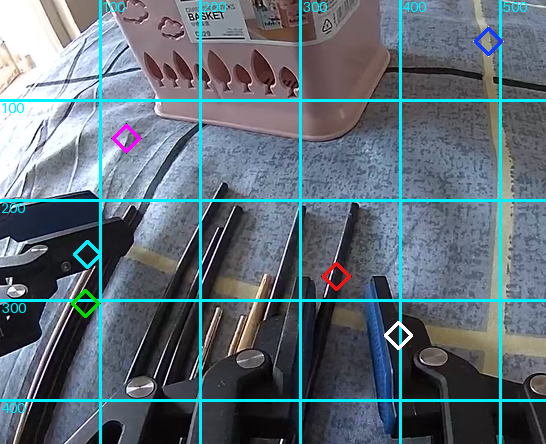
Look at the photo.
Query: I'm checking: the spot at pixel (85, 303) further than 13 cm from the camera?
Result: yes
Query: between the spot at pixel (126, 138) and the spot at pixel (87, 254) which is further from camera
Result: The spot at pixel (126, 138), by depth.
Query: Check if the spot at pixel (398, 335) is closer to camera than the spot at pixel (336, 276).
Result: yes
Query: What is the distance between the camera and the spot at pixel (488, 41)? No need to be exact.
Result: Roughly 19 cm.
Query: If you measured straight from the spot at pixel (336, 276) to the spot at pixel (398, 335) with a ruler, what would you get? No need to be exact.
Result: 5 cm or so.
